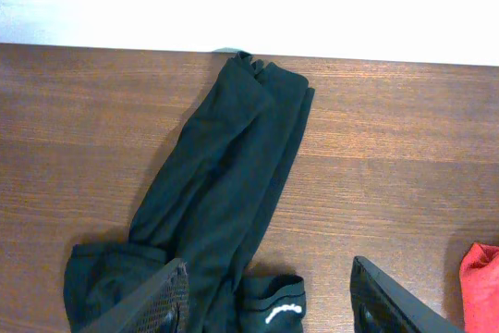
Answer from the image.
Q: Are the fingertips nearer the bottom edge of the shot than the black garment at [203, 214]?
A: yes
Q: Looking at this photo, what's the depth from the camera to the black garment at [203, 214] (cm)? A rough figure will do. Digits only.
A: 37
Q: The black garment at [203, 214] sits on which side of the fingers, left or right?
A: left
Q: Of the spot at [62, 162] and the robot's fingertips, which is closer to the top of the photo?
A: the spot at [62, 162]
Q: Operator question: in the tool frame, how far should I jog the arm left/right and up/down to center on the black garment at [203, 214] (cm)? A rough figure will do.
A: 8 left, then 14 down
